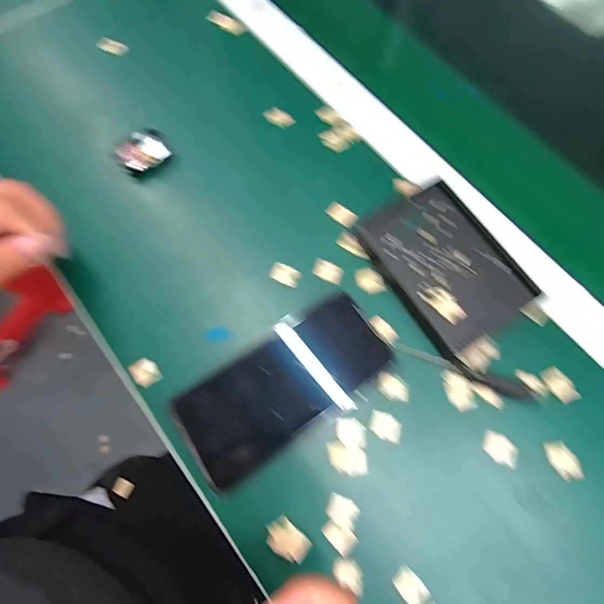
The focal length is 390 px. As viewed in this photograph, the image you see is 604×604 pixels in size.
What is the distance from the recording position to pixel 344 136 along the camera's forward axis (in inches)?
14.85

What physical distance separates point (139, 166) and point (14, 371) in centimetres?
89.2

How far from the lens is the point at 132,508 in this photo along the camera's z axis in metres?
0.422

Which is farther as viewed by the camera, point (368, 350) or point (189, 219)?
point (189, 219)

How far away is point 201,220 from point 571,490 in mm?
395

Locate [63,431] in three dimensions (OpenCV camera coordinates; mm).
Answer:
(-639, 348, 1051)

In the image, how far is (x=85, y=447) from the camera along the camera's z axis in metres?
1.072

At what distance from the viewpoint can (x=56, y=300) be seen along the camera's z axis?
0.944 m

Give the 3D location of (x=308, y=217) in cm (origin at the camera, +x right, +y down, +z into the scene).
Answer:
(0.7, -9.7, 45.1)

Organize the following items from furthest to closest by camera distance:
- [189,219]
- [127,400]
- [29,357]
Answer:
1. [127,400]
2. [29,357]
3. [189,219]

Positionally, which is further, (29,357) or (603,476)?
(29,357)

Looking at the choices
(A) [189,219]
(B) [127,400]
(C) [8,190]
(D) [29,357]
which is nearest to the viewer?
(C) [8,190]

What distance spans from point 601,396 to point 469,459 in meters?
0.115

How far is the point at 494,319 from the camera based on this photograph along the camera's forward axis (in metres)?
0.314

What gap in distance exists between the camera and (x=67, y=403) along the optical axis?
3.434ft

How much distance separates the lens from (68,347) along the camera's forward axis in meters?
1.012

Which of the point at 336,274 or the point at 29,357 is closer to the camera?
the point at 336,274

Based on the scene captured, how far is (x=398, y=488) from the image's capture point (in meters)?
0.287

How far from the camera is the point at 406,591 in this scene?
260 millimetres

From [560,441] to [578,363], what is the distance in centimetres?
6.4

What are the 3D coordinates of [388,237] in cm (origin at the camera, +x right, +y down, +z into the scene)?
(7.3, -5.4, 33.0)

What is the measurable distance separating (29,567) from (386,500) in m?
0.253
